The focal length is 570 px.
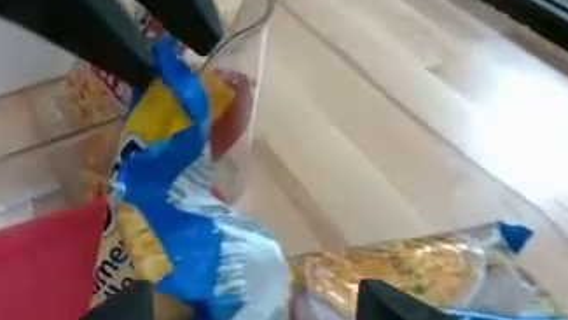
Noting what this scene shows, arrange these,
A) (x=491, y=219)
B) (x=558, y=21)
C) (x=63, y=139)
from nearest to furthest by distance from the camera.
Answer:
(x=491, y=219)
(x=63, y=139)
(x=558, y=21)

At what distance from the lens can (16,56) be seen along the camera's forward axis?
0.355 metres

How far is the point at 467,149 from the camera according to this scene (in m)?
0.348

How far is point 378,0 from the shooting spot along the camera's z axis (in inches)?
18.91

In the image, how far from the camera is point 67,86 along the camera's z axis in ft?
1.254

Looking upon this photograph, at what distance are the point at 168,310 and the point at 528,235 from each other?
0.696 feet

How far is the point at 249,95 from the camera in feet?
0.908

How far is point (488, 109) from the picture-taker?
0.377 metres

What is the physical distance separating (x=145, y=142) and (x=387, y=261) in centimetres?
12.7

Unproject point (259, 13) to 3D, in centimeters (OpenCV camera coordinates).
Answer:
(-2.1, -11.5, 46.7)

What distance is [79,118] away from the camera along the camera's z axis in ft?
1.162

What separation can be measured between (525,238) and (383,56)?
0.178 meters

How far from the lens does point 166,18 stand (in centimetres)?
17.9

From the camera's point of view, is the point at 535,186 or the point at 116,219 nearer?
the point at 116,219

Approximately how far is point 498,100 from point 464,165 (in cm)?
6.9

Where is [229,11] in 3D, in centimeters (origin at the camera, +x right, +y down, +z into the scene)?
(-4.5, -11.9, 47.1)

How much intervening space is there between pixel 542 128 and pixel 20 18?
306 mm

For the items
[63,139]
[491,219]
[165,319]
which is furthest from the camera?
[63,139]

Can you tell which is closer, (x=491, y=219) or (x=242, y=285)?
(x=242, y=285)

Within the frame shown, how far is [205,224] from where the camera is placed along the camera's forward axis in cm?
15.0

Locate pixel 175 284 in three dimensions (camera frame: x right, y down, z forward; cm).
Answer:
(-2.7, 3.1, 13.7)

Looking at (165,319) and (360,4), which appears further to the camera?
(360,4)
